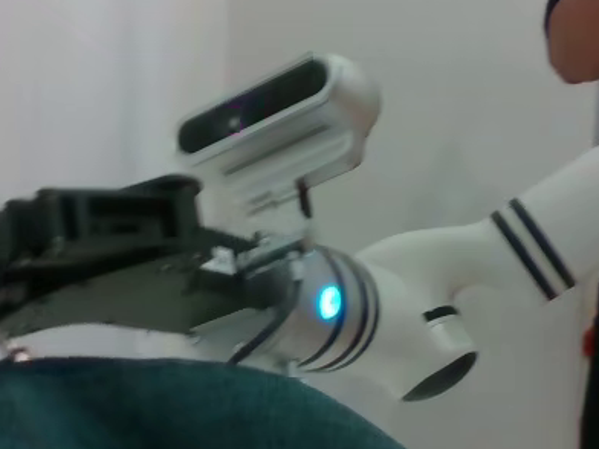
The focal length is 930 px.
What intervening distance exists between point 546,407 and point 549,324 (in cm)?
12.9

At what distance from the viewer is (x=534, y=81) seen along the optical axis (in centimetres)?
146.3

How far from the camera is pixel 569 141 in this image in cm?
146.3

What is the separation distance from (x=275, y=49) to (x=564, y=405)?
716mm

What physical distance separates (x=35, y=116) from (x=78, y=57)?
0.355 ft

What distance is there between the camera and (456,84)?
1463mm

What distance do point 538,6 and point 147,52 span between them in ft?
2.122

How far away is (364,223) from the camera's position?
145.8cm

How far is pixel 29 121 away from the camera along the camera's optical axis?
89.0 centimetres

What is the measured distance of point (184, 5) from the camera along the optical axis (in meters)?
1.283

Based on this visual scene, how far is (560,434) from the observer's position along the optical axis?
1.448m

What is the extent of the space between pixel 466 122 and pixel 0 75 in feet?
2.691

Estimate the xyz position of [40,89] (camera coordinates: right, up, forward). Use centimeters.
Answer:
(-24.8, 13.0, 90.5)

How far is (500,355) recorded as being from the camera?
144.7 cm

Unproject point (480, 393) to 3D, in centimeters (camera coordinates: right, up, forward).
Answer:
(28.2, -26.4, 144.5)

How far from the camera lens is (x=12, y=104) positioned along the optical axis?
2.804 ft

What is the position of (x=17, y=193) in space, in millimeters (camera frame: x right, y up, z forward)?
(-263, 29, 877)
